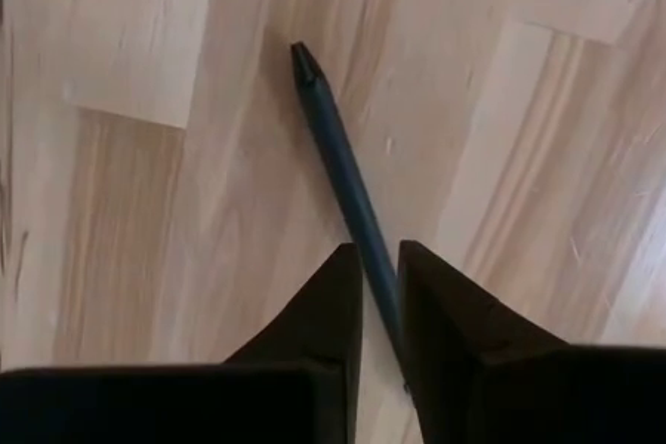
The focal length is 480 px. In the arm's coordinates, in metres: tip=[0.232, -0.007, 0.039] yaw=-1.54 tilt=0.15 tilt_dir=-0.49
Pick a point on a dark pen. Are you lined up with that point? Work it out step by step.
Dark pen: pixel (336, 147)
Going straight down, the gripper lands at: (352, 201)
Gap right in the image ≈ -0.005 m
Gap up in the image ≈ 0.017 m
Image right, in the arm's axes = (cos(yaw), sin(yaw)) = (cos(-1.54), sin(-1.54)) = (0.031, -1.000)
Image up, in the arm's axes = (-sin(yaw), cos(yaw)) = (1.000, 0.031)
Move = gap right × image right + gap up × image up = -0.005 × (0.031, -1.000) + 0.017 × (1.000, 0.031) = (0.017, 0.006) m
Goal = tip + move = (0.232, -0.007) + (0.017, 0.006) = (0.249, -0.001) m
Length of the move = √(0.017² + 0.006²) = 0.018 m
Lined up (within 0.02 m)? 0.018 < 0.02, so yes
